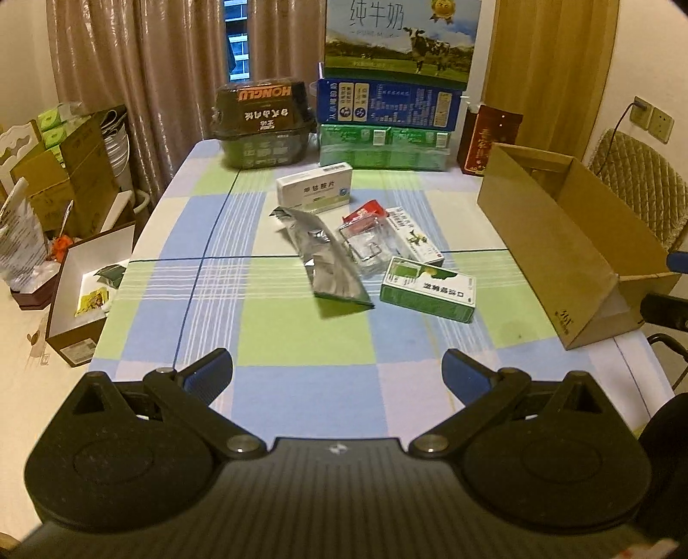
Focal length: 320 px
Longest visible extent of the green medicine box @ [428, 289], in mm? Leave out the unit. 115
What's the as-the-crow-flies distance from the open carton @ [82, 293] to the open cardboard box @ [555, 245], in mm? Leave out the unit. 1059
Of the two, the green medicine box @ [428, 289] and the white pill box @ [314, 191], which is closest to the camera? green medicine box
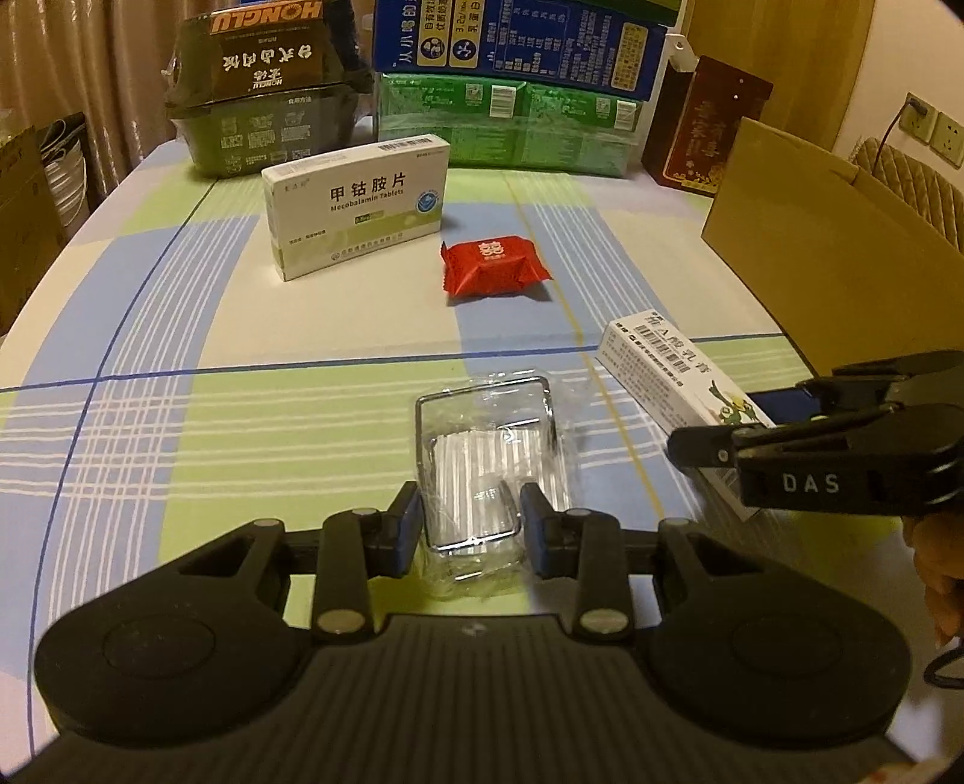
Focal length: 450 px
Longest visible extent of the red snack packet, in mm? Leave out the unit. 60
